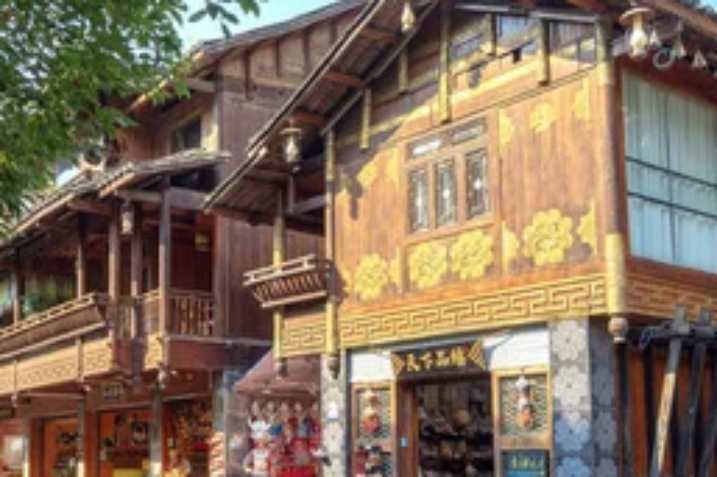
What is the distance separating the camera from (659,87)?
47.0ft

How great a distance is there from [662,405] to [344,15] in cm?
1374

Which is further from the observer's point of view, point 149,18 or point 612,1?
point 612,1

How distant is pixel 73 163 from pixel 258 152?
30.2ft

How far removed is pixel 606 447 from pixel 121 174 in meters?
10.5

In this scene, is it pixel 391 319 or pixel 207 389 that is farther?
pixel 207 389

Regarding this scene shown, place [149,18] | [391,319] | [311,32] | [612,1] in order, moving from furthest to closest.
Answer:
1. [311,32]
2. [391,319]
3. [612,1]
4. [149,18]

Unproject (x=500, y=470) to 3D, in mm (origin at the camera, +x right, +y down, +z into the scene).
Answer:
(1709, 2841, 14340)

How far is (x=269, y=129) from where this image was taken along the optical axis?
17.6 meters

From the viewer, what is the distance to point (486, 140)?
1506cm

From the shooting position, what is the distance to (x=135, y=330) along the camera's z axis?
2099cm

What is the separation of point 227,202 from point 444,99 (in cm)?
493

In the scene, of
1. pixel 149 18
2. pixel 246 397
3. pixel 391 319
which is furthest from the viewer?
pixel 246 397

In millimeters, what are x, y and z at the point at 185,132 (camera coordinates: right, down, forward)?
(-3771, -2314, 24341)

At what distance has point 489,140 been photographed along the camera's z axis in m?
15.0

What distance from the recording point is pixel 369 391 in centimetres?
1642

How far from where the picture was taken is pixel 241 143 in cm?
2253

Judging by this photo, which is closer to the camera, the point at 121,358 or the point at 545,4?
the point at 545,4

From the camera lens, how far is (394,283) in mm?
16100

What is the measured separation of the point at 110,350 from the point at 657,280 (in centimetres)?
1115

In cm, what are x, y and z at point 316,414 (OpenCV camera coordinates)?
(-75, 303, 1969)

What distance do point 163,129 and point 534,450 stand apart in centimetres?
1405

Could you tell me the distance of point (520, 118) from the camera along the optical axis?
14.6 m
